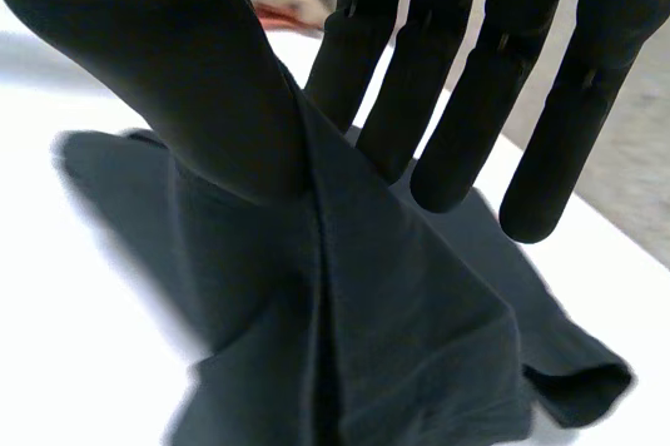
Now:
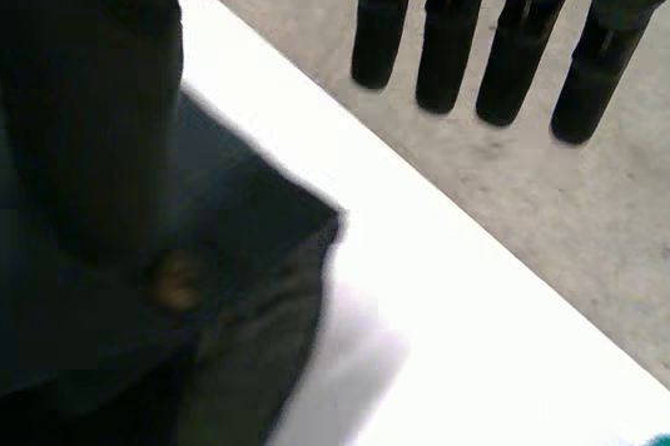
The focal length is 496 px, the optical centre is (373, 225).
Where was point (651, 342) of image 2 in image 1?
out of view
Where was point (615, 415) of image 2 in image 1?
out of view
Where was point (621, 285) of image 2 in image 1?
out of view
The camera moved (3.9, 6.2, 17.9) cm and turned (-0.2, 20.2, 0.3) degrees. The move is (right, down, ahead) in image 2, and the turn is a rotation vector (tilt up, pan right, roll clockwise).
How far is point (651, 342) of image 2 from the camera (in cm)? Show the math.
Match in image 1: out of view, so can't triangulate
Depth by eye ≈ 50.7 cm
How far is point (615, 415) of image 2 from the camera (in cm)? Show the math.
Match in image 1: out of view, so can't triangulate
Depth by eye ≈ 37.8 cm
